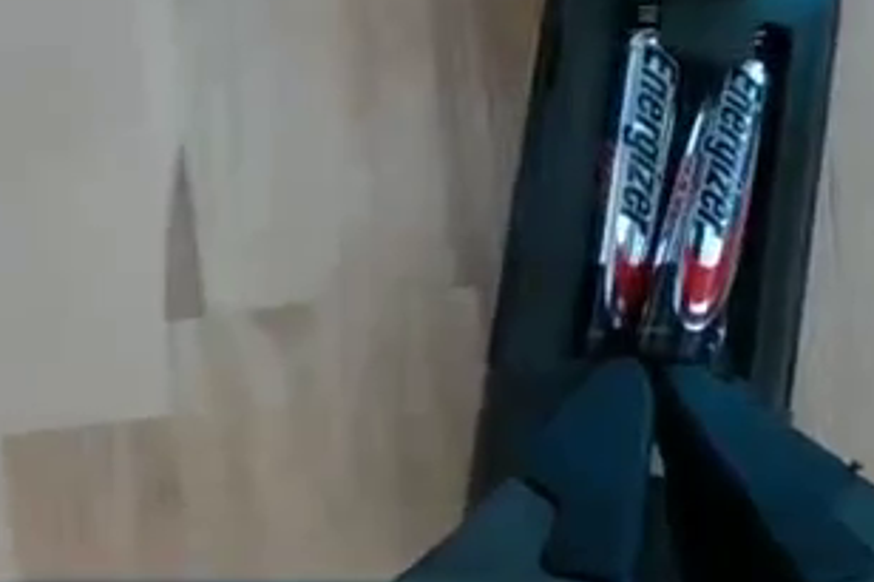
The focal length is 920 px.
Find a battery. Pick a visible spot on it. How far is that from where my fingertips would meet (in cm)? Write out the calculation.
Where the fingertips would meet: at (662, 407), depth ≈ 11.0 cm
Battery: at (713, 183), depth ≈ 11.6 cm
Ahead = object depth - fingertip depth = 11.6 - 11.0 = 0.6 cm
Right of the fingertips ≈ 0.7 cm
Down from the fingertips ≈ -2.7 cm
Straight-line distance = √(ahead² + right² + down²) = √(0.6² + 0.7² + (-2.7)²) = 2.9 cm
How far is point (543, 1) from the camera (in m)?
0.136
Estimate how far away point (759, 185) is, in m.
0.119
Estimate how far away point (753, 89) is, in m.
0.118
